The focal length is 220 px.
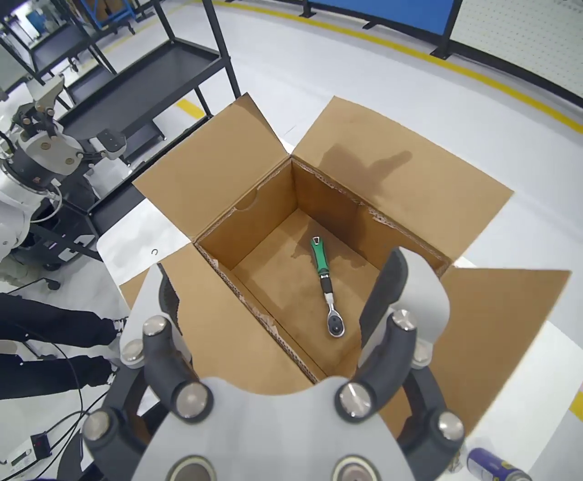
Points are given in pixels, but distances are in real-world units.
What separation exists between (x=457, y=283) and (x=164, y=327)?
296 mm

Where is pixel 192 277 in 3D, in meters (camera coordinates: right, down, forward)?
(-0.138, 0.051, 0.315)

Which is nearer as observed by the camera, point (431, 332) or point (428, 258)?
point (431, 332)

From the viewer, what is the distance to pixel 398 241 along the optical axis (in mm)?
328

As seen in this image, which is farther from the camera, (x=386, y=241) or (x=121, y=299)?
(x=121, y=299)

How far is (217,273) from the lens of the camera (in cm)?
32.3

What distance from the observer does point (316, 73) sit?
1726 mm

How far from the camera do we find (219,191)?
0.355 m

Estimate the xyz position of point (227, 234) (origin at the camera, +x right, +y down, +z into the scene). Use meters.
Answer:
(-0.110, -0.012, 0.401)

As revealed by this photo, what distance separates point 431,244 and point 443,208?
0.052m

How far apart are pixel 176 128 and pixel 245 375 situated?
2.020m

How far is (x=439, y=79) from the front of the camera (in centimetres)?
153.2

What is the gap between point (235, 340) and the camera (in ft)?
0.893

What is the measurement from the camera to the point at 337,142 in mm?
354

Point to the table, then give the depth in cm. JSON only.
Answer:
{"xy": [136, 246], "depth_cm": 57.6}

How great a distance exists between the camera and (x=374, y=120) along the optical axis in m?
0.332

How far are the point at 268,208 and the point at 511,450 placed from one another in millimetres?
577

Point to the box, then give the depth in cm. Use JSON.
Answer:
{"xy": [205, 182], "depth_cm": 34.3}

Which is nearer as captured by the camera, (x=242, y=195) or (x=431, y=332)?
(x=431, y=332)
